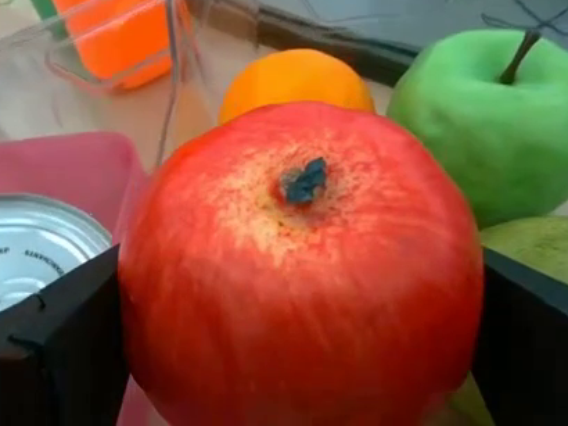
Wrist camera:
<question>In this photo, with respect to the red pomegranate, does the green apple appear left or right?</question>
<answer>Right</answer>
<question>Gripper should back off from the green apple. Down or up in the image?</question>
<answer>Down</answer>
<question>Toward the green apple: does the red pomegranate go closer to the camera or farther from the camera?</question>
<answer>Farther</answer>
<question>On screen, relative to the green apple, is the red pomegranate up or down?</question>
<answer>Down</answer>
